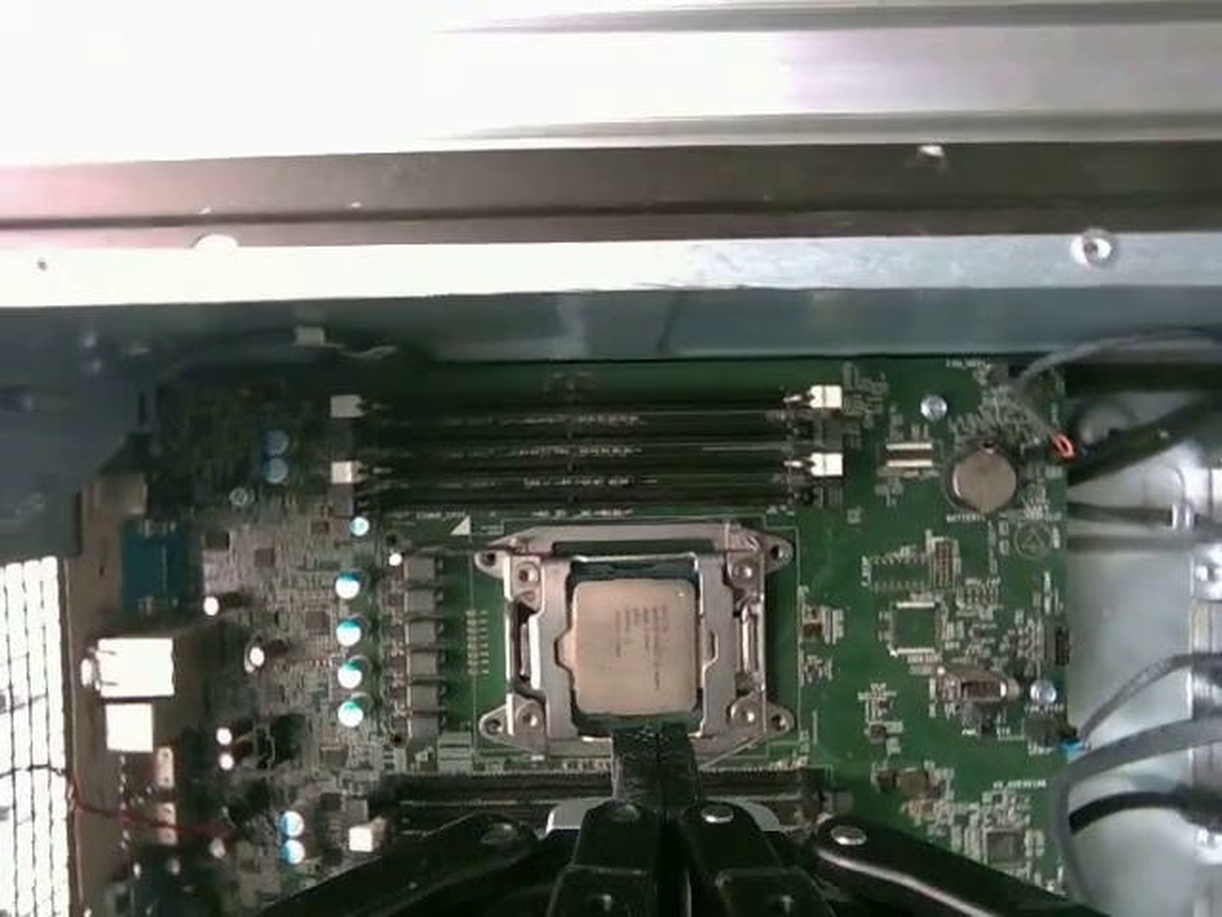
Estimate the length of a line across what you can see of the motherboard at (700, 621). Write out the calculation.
Actual size ≈ 28.1 cm
Opposite edges: (178, 639), (1062, 609)
Size in the image = √((1062 - 178)² + (639 - 609)²) = 885 px
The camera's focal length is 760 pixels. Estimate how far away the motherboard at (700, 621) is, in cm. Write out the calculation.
Distance from the camera = focal length · actual size / size in the image = 760 · 28.1 / 885 = 24.1 cm
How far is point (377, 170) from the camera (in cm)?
9.7
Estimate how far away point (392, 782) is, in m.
0.248
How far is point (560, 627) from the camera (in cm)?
24.1
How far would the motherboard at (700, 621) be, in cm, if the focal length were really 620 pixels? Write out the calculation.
Distance from the camera = focal length · actual size / size in the image = 620 · 28.1 / 885 = 19.7 cm
